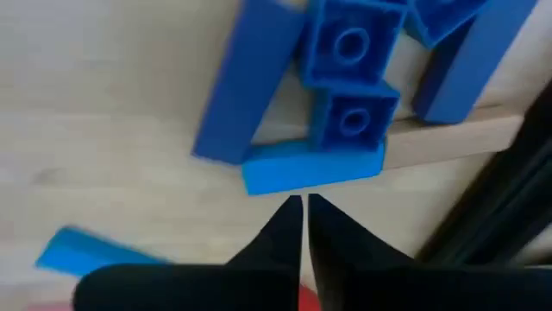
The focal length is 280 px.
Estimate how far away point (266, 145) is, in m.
0.151
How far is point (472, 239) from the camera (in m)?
0.213
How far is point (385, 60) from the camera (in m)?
0.107
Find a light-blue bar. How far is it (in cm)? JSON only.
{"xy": [315, 166], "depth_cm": 14.7}
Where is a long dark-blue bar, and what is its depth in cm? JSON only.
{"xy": [236, 86], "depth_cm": 11.5}
